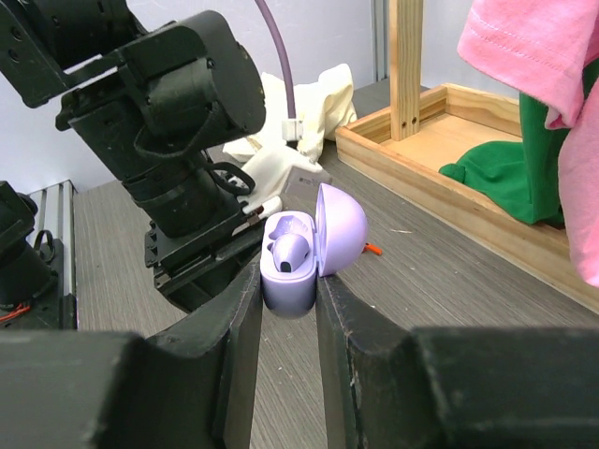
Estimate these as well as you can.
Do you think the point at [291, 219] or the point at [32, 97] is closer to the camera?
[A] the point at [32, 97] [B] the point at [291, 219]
B
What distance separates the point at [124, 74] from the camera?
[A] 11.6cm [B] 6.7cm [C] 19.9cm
C
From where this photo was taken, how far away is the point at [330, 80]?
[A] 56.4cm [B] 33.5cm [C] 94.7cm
A
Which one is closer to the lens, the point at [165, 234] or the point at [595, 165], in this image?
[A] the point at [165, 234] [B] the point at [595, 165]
B
